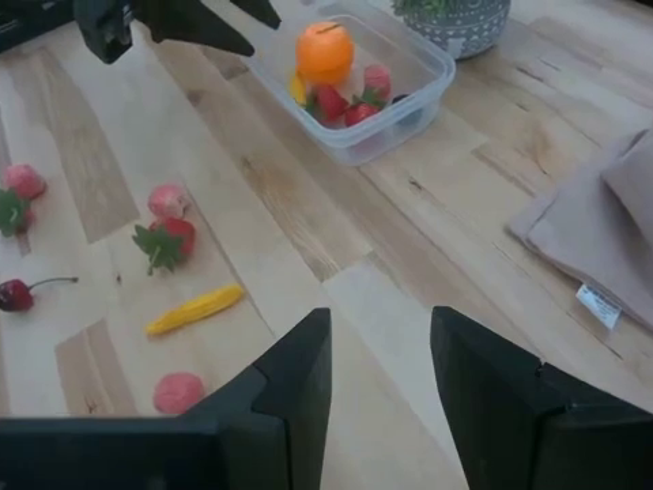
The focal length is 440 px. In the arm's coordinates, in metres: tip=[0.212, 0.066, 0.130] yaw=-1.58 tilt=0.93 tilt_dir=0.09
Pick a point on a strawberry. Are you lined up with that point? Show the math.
Strawberry: pixel (165, 241)
Spot straight below the gripper: (400, 435)
Gap right in the picture ≈ -0.153 m
Gap up in the picture ≈ 0.127 m
Picture right, in the arm's axes = (cos(yaw), sin(yaw)) = (cos(-1.58), sin(-1.58)) = (-0.009, -1.000)
Picture up, in the arm's axes = (-sin(yaw), cos(yaw)) = (1.000, -0.009)
Move = gap right × picture right + gap up × picture up = -0.153 × (-0.009, -1.000) + 0.127 × (1.000, -0.009) = (0.128, 0.152) m
New position = tip + move = (0.212, 0.066) + (0.128, 0.152) = (0.340, 0.218) m
Distance to move = √(0.128² + 0.152²) = 0.199 m
Lined up (within 0.02 m)? 0.199 ≥ 0.02, so no
